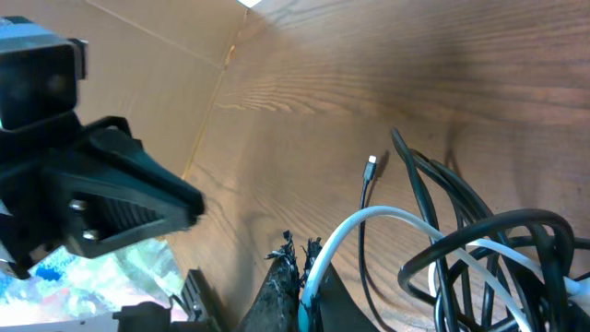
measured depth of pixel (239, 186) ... 62.8 centimeters.
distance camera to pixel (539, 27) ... 24.7 centimeters.
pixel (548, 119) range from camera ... 22.3 centimeters.
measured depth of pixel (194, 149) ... 96.5 centimeters.
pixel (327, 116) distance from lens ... 44.9 centimeters.
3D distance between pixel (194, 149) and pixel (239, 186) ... 40.6 centimeters.
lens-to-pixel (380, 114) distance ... 36.4 centimeters.
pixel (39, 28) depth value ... 15.1 centimeters.
